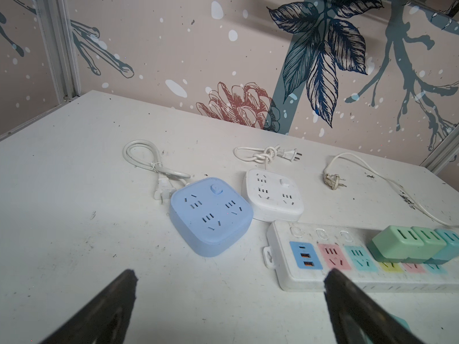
**Looking from the camera, on which side of the white power strip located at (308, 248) would you find the plug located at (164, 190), right or left?**
left

**When handing tools across in bottom-to-top image order, which of the white power strip or the plug passes over last?**
the plug

**In the camera's view, which direction should the gripper travel to reach the plug, left or right?**
left

**After mirroring the image top-to-bottom, which would appear higher, the plug or the white power strip?**
the white power strip

